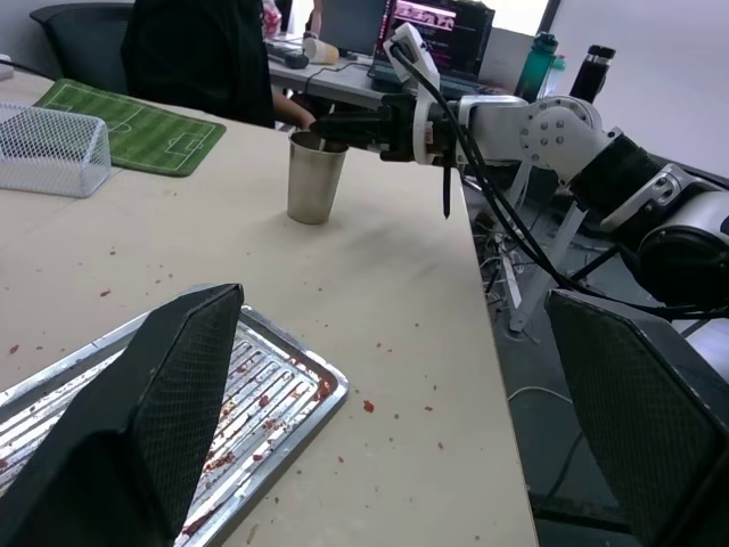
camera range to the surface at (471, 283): 45.5 cm
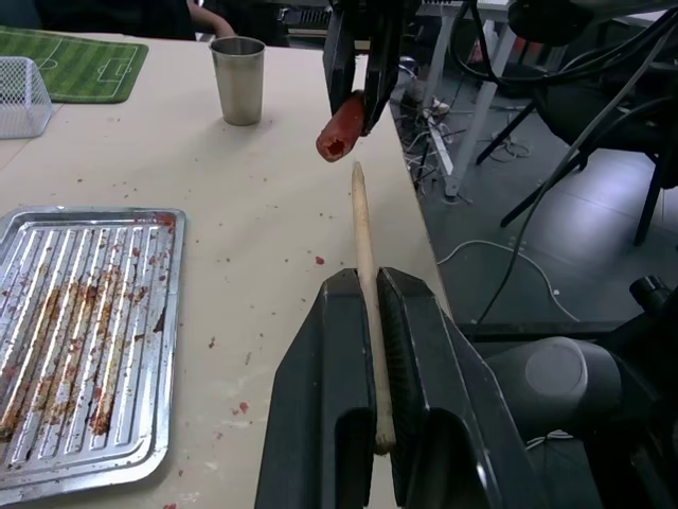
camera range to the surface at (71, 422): 23.7 cm
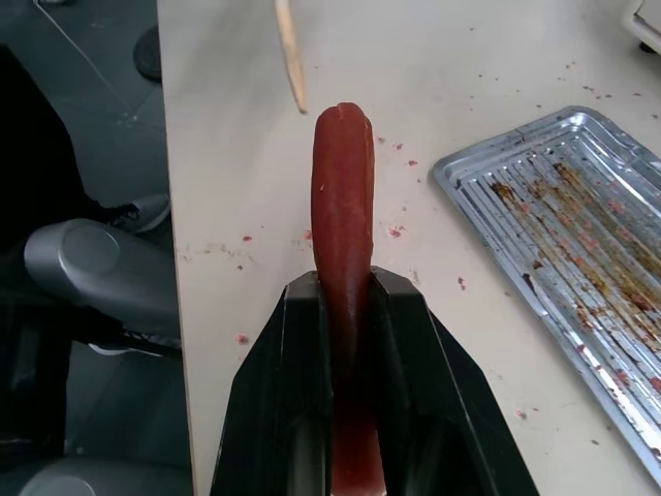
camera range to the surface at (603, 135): 29.5 cm
